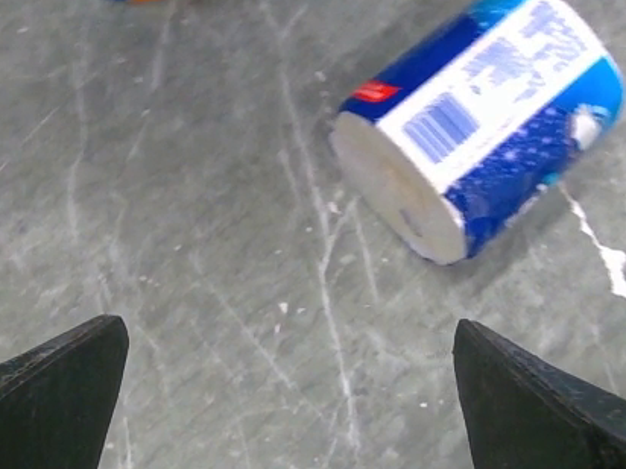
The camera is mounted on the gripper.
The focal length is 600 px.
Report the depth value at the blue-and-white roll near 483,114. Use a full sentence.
From the lens, the blue-and-white roll near 483,114 is about 266 millimetres away.
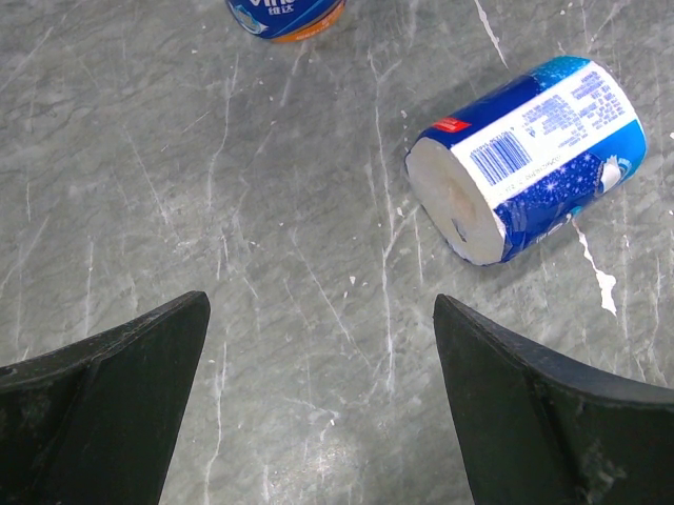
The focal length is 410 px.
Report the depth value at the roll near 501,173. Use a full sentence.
From the lens, the roll near 501,173 is about 235 millimetres away.
